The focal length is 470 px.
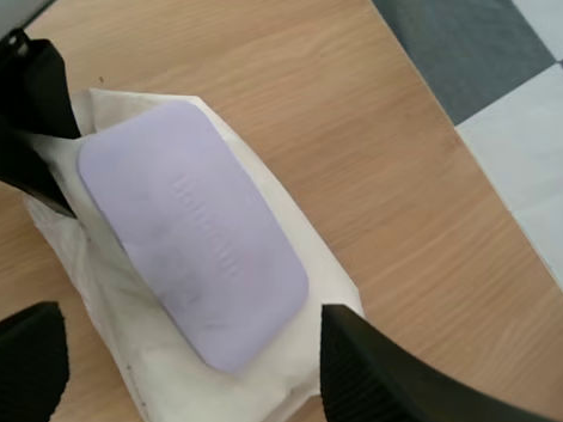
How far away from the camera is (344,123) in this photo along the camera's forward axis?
0.34 meters

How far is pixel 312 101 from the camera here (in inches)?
13.26

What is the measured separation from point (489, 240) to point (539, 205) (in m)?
0.05

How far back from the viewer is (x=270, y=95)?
326 millimetres

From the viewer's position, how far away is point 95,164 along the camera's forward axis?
0.18 metres

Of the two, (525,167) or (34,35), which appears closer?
(34,35)

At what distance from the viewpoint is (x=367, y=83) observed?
35.9 cm

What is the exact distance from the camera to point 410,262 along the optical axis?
12.82 inches

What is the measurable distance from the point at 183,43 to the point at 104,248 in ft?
0.60

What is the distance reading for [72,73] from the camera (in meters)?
0.28

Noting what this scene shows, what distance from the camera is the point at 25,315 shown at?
0.10 meters

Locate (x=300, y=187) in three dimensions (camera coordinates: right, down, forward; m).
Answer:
(0.012, -0.016, 0.313)

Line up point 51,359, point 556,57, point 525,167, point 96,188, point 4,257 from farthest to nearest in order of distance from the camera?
point 525,167, point 556,57, point 4,257, point 96,188, point 51,359

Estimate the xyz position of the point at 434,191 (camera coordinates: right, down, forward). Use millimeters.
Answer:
(112, -14, 350)

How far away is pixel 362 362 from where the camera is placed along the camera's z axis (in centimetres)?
8.7

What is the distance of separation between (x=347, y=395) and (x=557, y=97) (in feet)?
1.03

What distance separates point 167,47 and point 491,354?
0.30 m

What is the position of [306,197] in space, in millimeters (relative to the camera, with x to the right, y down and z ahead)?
(16, -9, 312)

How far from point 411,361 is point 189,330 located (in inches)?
4.73

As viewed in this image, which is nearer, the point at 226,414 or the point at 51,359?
the point at 51,359

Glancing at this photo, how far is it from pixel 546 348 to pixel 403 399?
0.33 metres

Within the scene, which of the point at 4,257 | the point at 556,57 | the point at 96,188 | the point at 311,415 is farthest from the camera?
the point at 556,57

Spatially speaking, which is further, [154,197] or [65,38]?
[65,38]
